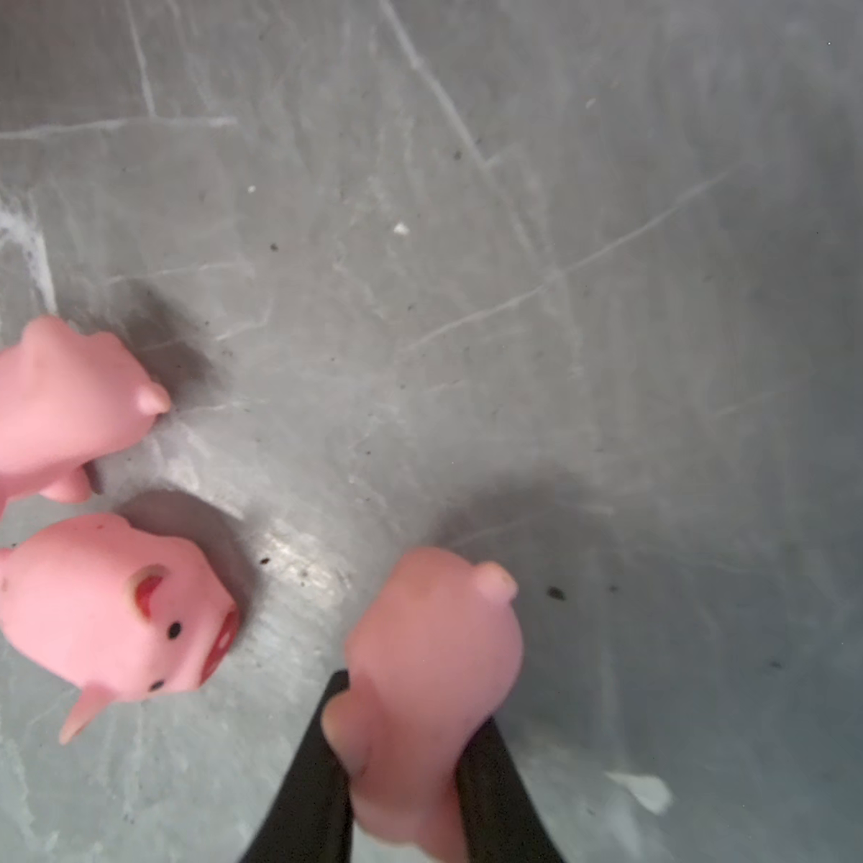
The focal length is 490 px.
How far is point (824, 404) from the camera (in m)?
0.099
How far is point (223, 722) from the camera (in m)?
0.117
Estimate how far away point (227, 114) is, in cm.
11.3
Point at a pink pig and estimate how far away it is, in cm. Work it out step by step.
Location: (112, 600)
Opposite edges: (73, 518), (153, 694)
Size in pixels = sqrt((153 - 73)^2 + (694 - 518)^2) = 193 px
Physical size: about 3.8 cm
Distance from the camera = focal length * physical size / size in pixels = 490 * 3.8 / 193 = 9.6 cm
